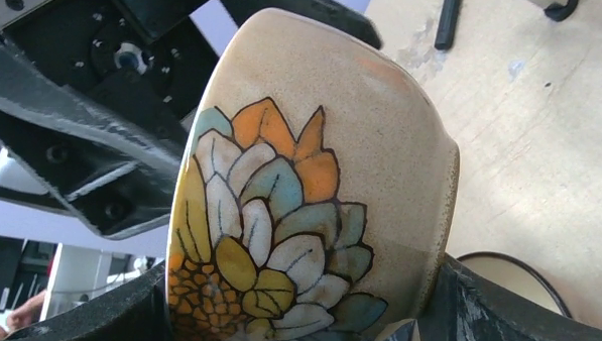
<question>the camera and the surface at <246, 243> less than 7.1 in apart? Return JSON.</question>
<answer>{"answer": true}</answer>
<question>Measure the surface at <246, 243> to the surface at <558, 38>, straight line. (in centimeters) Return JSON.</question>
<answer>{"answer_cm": 32.2}</answer>
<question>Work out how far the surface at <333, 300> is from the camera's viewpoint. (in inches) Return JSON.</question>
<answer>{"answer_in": 3.8}</answer>
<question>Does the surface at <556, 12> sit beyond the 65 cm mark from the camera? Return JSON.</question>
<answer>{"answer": false}</answer>
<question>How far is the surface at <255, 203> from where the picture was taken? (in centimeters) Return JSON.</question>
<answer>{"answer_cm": 9.3}</answer>
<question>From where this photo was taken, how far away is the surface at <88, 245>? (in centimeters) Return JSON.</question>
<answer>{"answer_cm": 107.9}</answer>
